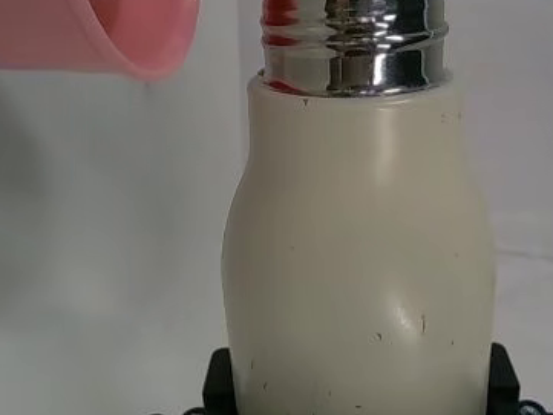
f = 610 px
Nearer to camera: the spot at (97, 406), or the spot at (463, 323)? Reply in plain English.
The spot at (463, 323), it seems.

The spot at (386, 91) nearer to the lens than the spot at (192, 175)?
Yes.

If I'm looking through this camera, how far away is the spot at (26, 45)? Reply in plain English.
Depth: 0.128 metres.

